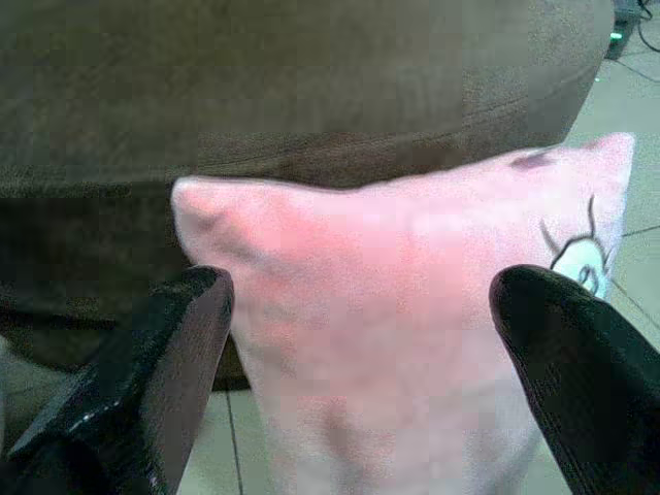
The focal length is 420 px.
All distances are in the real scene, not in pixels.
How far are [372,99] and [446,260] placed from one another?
108mm

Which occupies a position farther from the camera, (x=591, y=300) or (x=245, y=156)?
(x=245, y=156)

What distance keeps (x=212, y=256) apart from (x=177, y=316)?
0.390ft

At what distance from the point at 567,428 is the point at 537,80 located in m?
0.286

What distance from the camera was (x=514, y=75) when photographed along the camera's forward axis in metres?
0.282

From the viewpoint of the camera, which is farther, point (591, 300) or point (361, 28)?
point (361, 28)

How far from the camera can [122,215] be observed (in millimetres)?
244

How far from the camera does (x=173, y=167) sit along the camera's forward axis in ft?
0.747

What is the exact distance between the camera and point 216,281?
0.093 m

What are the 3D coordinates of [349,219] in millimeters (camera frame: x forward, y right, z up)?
(192, 7, 13)

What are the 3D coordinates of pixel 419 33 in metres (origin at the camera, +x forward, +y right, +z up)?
(0.261, 0.054, 0.135)

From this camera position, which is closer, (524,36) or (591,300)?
(591,300)

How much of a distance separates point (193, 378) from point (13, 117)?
8.54 inches

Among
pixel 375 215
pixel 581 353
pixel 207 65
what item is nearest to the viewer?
pixel 581 353

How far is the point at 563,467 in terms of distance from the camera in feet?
0.251

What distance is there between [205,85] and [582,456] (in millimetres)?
228

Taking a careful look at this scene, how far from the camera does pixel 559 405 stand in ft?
0.251

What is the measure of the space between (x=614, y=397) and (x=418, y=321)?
0.140m

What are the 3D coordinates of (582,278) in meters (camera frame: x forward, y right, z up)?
(0.236, 0.142, -0.017)

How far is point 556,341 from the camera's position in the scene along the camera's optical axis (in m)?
0.077

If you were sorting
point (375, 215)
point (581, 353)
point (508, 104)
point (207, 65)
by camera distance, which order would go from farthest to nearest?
point (508, 104) > point (207, 65) > point (375, 215) > point (581, 353)

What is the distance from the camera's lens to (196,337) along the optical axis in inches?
3.08

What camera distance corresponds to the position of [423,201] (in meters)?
0.211
